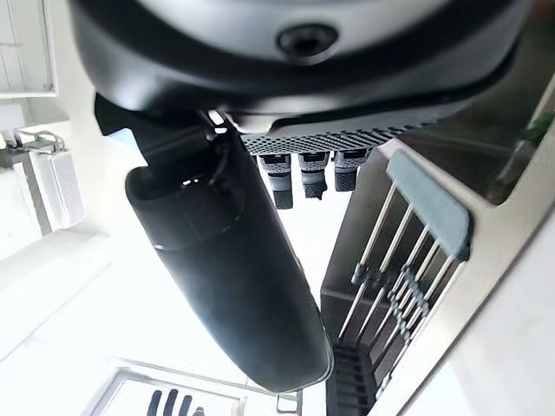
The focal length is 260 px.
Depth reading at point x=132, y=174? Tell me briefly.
It's about 2.5 inches away.
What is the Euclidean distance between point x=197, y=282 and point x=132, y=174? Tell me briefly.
I get 1.3 inches.
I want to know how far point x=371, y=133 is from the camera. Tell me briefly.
Close to 2.9 inches.
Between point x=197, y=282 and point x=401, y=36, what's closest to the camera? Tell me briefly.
Going with point x=401, y=36.
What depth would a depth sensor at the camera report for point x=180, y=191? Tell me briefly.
Its depth is about 2.4 inches.
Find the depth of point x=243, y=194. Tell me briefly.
About 2.6 inches.
